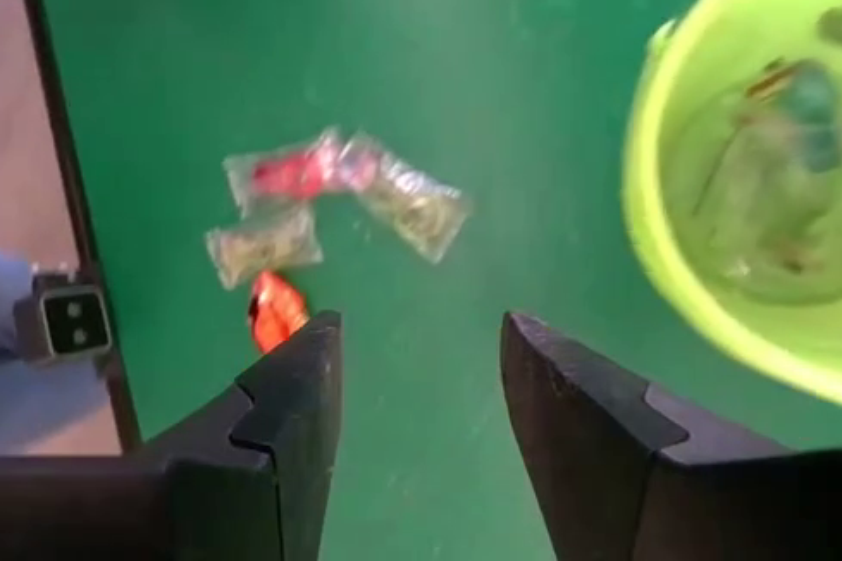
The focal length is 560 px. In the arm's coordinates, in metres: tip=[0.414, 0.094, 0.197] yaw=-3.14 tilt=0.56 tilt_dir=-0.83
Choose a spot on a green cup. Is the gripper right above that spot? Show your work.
Green cup: pixel (782, 200)
Spot straight below the gripper: (549, 300)
Offset right in the image ≈ 0.101 m
Offset up in the image ≈ 0.046 m
Image right, in the arm's axes = (cos(yaw), sin(yaw)) = (cos(-3.14), sin(-3.14)) = (-1.000, -0.002)
Image up, in the arm's axes = (-sin(yaw), cos(yaw)) = (0.002, -1.000)
Move = offset right × image right + offset up × image up = 0.101 × (-1.000, -0.002) + 0.046 × (0.002, -1.000) = (-0.101, -0.046) m
New position = tip + move = (0.414, 0.094) + (-0.101, -0.046) = (0.313, 0.048) m
Length of the move = √((-0.101)² + (-0.046)²) = 0.111 m
Lined up (within 0.02 m)? 0.111 ≥ 0.02, so no
